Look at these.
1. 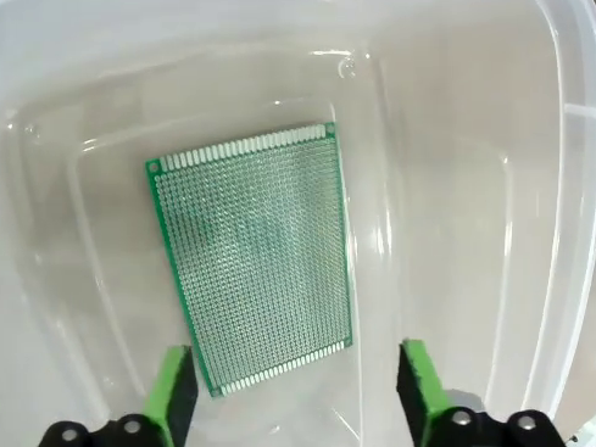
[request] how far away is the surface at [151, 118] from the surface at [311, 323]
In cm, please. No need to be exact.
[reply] 12 centimeters.
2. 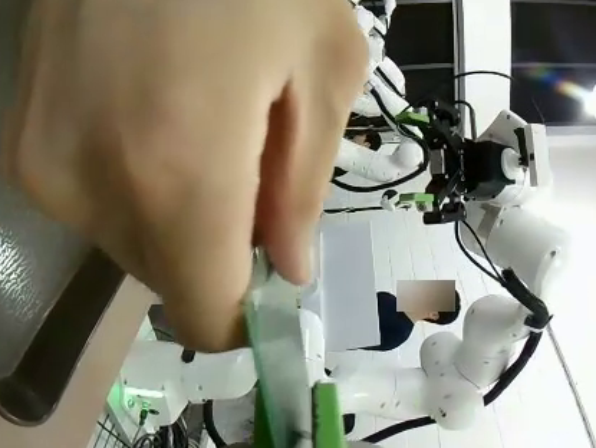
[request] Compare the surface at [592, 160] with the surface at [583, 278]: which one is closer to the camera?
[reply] The surface at [583, 278].
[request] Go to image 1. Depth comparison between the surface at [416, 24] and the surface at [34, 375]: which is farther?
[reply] The surface at [416, 24].
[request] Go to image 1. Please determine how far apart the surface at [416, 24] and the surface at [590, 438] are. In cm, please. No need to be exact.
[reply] 100 centimeters.
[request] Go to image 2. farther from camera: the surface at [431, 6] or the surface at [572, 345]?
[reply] The surface at [431, 6].
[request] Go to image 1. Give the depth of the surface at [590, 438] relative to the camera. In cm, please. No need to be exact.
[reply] 74 centimeters.
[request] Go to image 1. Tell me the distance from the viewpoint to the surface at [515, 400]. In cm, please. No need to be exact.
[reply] 36 centimeters.
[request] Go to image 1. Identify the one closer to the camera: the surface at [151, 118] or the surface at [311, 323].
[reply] The surface at [151, 118].
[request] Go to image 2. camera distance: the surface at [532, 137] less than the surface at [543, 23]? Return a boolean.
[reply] True
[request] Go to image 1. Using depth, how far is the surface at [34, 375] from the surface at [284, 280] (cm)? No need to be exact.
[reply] 12 centimeters.
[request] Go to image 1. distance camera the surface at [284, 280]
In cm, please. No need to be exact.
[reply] 20 centimeters.
